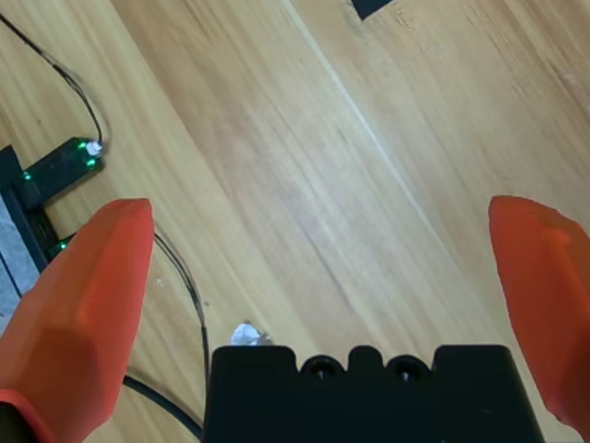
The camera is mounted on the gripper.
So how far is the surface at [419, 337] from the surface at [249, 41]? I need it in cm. The actual distance between the surface at [419, 337] and the surface at [249, 41] is close to 19.1 centimeters.
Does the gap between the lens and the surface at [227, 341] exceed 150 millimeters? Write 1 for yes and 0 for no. 1
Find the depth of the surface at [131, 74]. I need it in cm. Relative to the camera, the surface at [131, 74] sits at a depth of 35.2 centimeters.
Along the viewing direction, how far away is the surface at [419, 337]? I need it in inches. The distance between the lens and the surface at [419, 337] is 12.9 inches.
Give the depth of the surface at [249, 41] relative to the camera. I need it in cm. The range from the camera to the surface at [249, 41] is 33.2 centimeters.
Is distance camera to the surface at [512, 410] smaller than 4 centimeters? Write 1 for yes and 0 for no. 0
